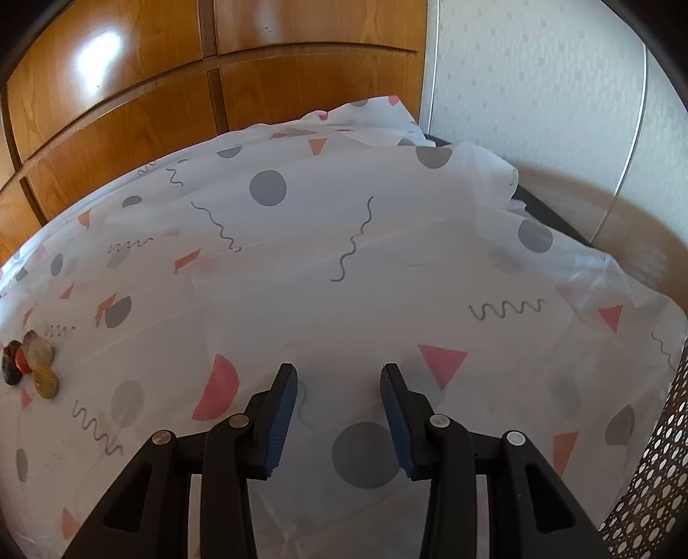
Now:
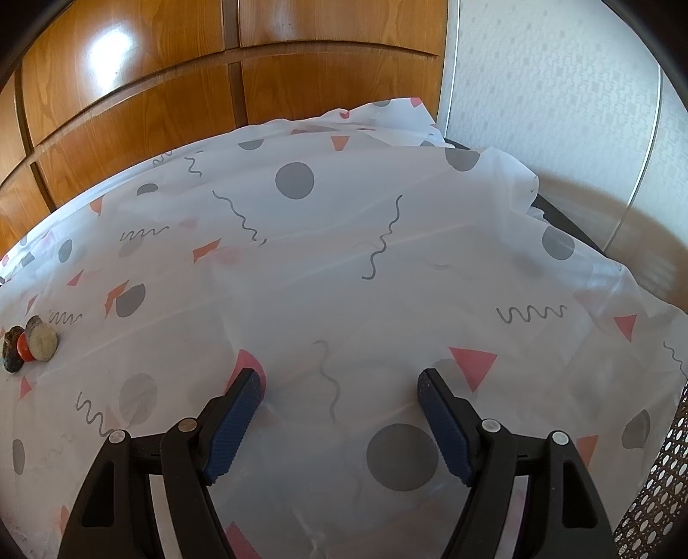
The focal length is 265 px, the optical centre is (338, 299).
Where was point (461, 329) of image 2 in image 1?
[430, 328]
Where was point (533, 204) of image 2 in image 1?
[515, 197]
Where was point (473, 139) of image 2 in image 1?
[457, 133]
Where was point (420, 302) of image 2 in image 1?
[389, 302]
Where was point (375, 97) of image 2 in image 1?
[354, 96]
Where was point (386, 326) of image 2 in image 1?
[354, 328]
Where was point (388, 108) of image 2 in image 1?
[366, 107]
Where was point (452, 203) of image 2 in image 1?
[425, 201]
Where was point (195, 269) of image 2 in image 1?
[176, 279]
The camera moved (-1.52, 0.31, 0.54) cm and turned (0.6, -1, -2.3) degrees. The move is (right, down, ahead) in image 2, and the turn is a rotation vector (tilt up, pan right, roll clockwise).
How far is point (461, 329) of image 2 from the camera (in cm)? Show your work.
Match in image 1: (430, 328)
Lens distortion: too large to triangulate
Estimated depth ≈ 13.8 cm
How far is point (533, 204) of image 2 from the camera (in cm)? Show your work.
Match in image 1: (515, 197)
Lens distortion: too large to triangulate
Estimated depth ≈ 26.5 cm
